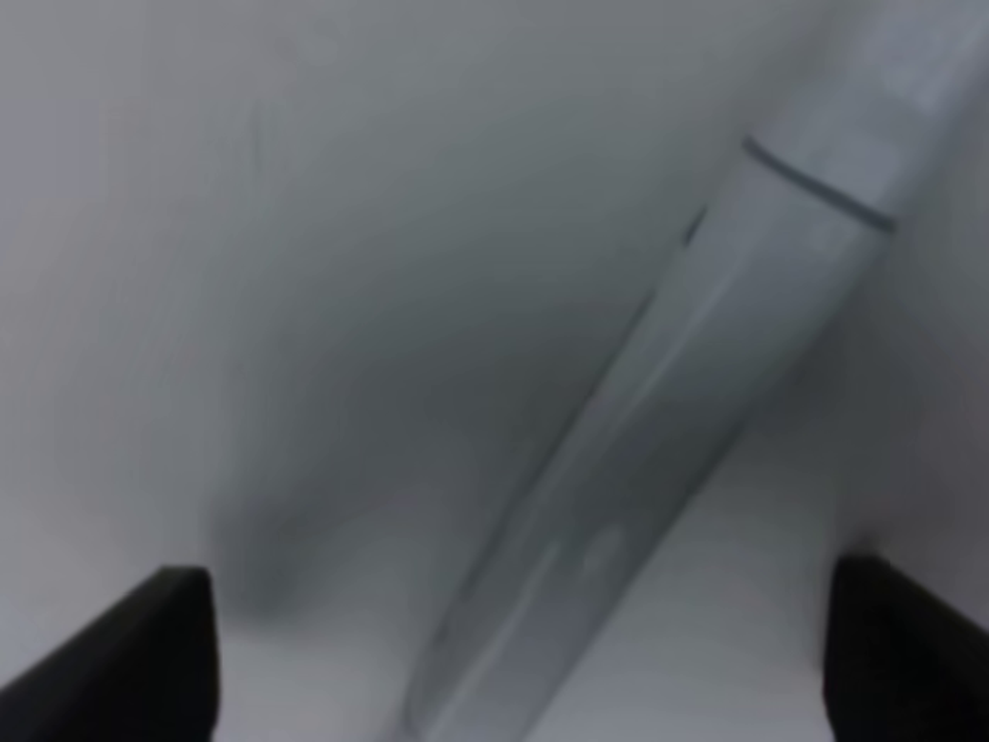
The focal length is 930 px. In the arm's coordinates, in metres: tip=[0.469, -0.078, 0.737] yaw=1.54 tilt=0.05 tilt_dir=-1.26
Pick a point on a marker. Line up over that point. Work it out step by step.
Marker: at (679, 419)
Going straight down, the gripper lands at: (528, 570)
Offset right in the picture ≈ 0.019 m
Offset up in the picture ≈ 0.023 m
Picture right, in the arm's axes = (cos(yaw), sin(yaw)) = (cos(1.54), sin(1.54)) = (0.031, 1.000)
Picture up, in the arm's axes = (-sin(yaw), cos(yaw)) = (-1.000, 0.031)
Move = offset right × picture right + offset up × picture up = 0.019 × (0.031, 1.000) + 0.023 × (-1.000, 0.031) = (-0.022, 0.020) m
Target = tip + move = (0.469, -0.078) + (-0.022, 0.020) = (0.447, -0.058) m
Length of the move = √((-0.022)² + 0.020²) = 0.030 m
Lined up already (within 0.02 m)? 0.030 ≥ 0.02, so no
